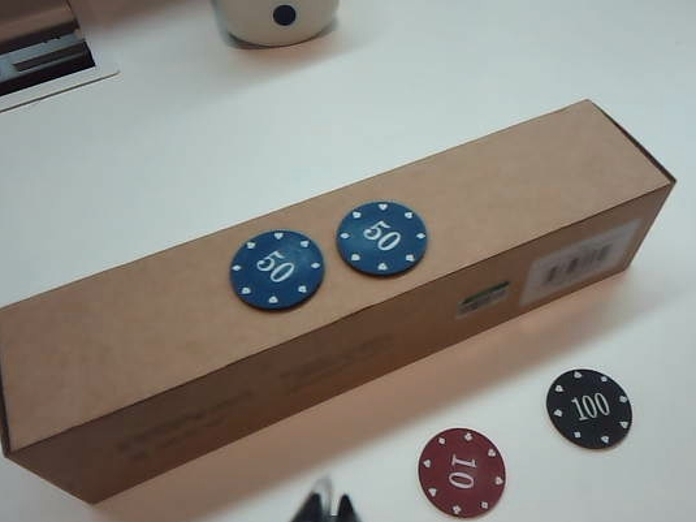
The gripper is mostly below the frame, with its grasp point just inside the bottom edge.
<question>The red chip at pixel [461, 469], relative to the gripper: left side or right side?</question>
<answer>Right</answer>
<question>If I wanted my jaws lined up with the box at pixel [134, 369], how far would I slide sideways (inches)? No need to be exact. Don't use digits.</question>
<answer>Left by three inches</answer>
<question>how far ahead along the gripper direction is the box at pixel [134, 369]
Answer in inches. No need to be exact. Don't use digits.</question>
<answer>Four inches</answer>
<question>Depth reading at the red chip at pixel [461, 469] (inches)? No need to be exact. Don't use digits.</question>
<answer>Ten inches</answer>
